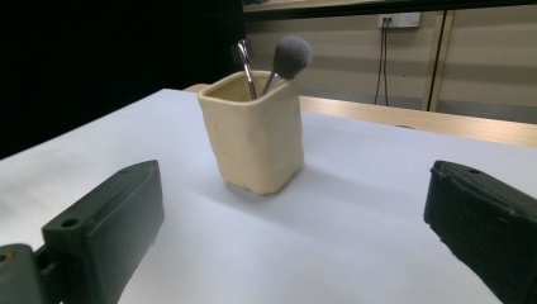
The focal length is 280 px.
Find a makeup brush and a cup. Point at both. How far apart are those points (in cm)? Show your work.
Makeup brush: at (293, 48), depth ≈ 24.8 cm
Cup: at (252, 127), depth ≈ 24.3 cm
Difference in the image plane ≈ 8.0 cm
Depth difference = 24.8 − 24.3 = 0.5 cm
Total distance = √(difference in the image plane² + depth difference²) = √(8.0² + 0.5²) = 8.0 cm
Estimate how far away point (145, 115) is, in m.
0.545
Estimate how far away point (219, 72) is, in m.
1.356
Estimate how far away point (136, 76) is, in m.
1.084
